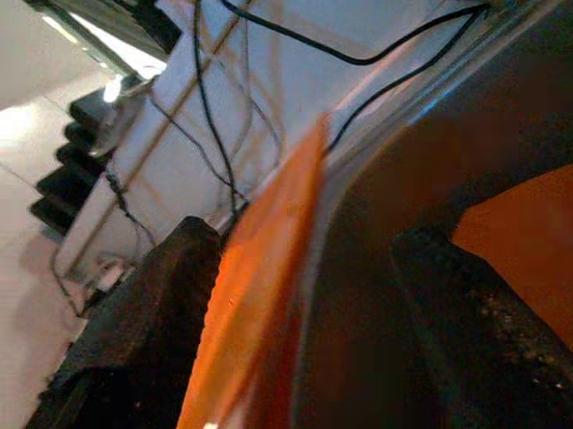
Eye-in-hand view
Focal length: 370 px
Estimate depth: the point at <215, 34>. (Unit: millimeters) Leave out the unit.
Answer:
422
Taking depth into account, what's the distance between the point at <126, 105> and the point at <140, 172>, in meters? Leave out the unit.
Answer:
0.140
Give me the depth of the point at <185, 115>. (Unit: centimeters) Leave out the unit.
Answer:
50.2
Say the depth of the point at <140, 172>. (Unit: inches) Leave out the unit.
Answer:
23.2
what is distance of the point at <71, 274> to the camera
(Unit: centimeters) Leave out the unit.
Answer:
81.2
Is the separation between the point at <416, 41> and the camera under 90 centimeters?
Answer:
yes
